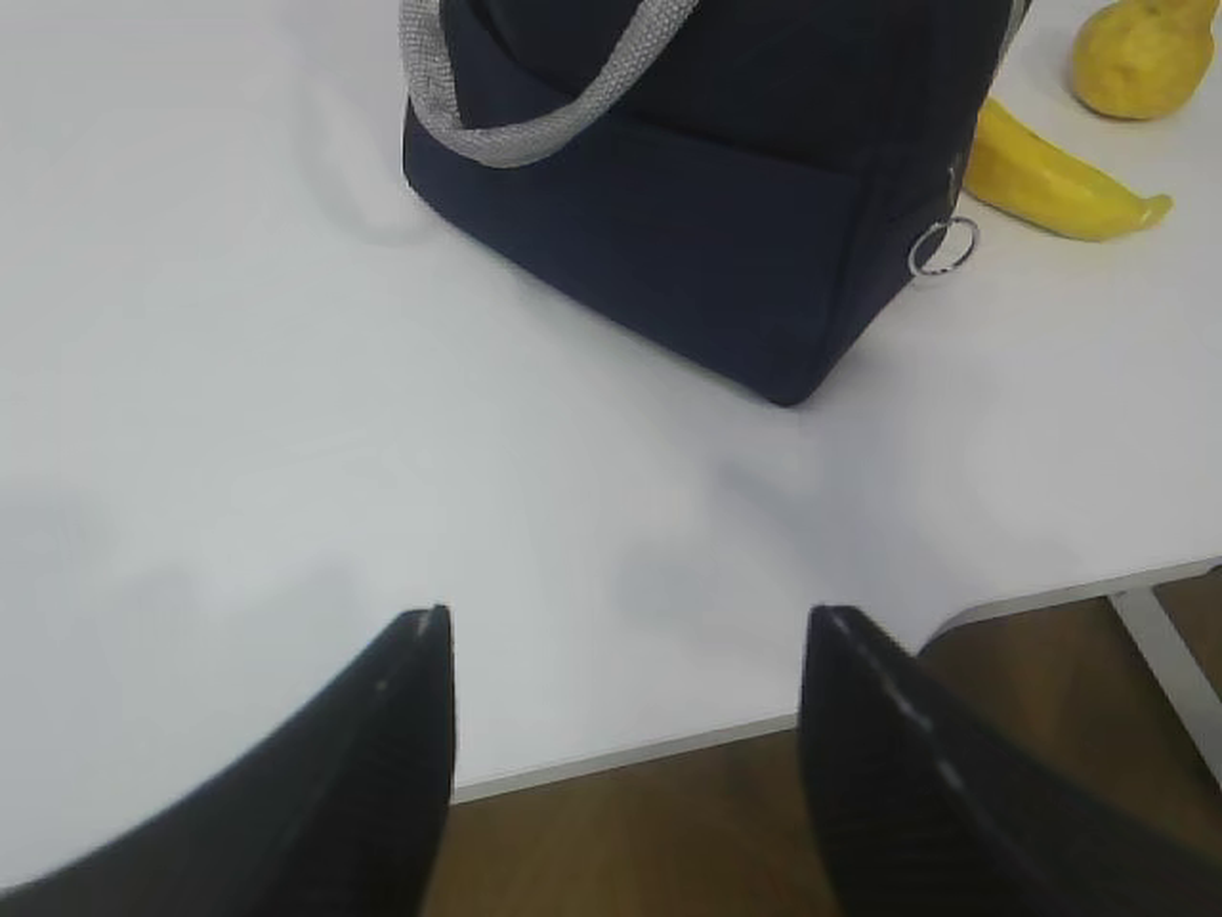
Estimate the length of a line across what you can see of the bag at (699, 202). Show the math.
True span ≈ 21.3 cm
Opposite edges: (430, 202), (953, 202)
Apparent span = 953 - 430 = 523 px
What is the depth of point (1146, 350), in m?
0.402
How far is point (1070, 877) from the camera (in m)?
0.066
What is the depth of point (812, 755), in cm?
11.1
